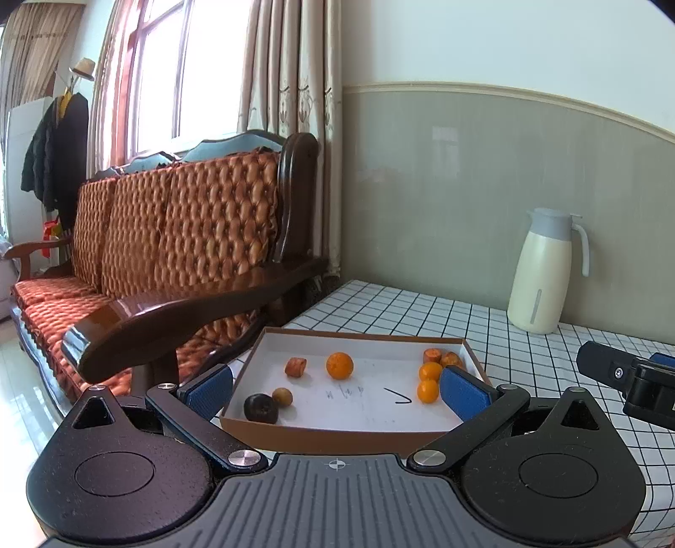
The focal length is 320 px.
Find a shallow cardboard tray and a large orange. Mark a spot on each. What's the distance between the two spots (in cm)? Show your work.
Shallow cardboard tray: at (352, 415), depth ≈ 38.2 cm
Large orange: at (338, 364), depth ≈ 44.1 cm
Difference in the image plane ≈ 5.8 cm
Depth difference = 44.1 − 38.2 = 5.9 cm
Straight-line distance = √(difference in the image plane² + depth difference²) = √(5.8² + 5.9²) = 8.3 cm
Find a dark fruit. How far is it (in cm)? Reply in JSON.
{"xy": [261, 408], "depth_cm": 35.1}
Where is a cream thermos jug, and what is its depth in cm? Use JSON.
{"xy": [544, 263], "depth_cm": 55.3}
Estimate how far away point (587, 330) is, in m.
0.601
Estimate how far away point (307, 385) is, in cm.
43.5
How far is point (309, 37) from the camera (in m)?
0.674
